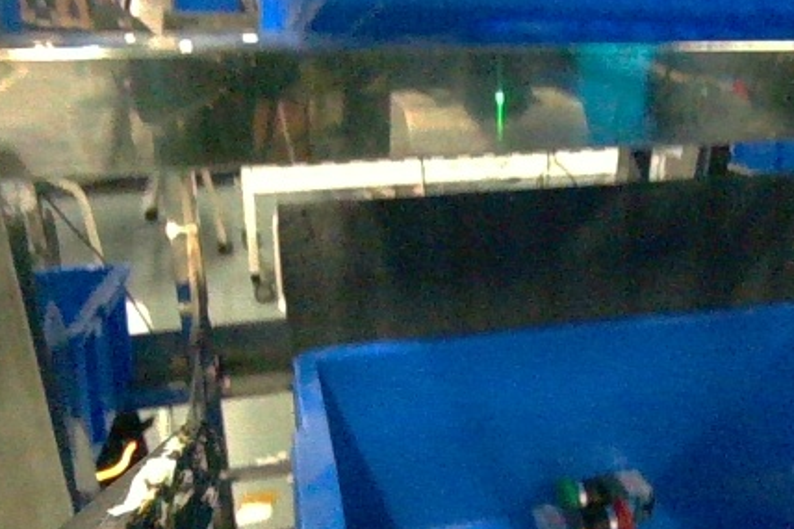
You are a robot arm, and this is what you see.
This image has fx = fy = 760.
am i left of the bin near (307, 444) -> no
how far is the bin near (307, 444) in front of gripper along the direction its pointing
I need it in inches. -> Around 9.7 inches to go.
